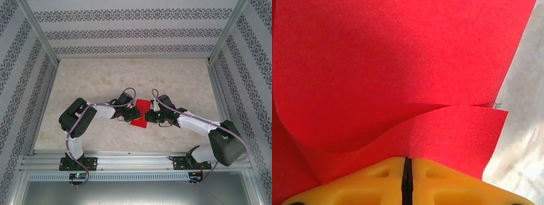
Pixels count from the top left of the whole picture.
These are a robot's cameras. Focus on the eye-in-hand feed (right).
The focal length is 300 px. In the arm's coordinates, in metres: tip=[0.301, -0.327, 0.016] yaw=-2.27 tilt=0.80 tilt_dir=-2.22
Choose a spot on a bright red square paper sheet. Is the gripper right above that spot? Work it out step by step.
Bright red square paper sheet: pixel (410, 14)
Going straight down, the gripper lands at: (401, 168)
Gap right in the picture ≈ 0.003 m
Gap up in the picture ≈ 0.049 m
Picture right, in the arm's axes = (cos(yaw), sin(yaw)) = (cos(-2.27), sin(-2.27)) = (-0.644, -0.765)
Picture up, in the arm's axes = (-sin(yaw), cos(yaw)) = (0.765, -0.644)
Move = gap right × picture right + gap up × picture up = 0.003 × (-0.644, -0.765) + 0.049 × (0.765, -0.644) = (0.036, -0.034) m
Goal = tip + move = (0.301, -0.327) + (0.036, -0.034) = (0.337, -0.361) m
Length of the move = √(0.036² + (-0.034)²) = 0.050 m
Lined up (within 0.02 m)? 0.050 ≥ 0.02, so no
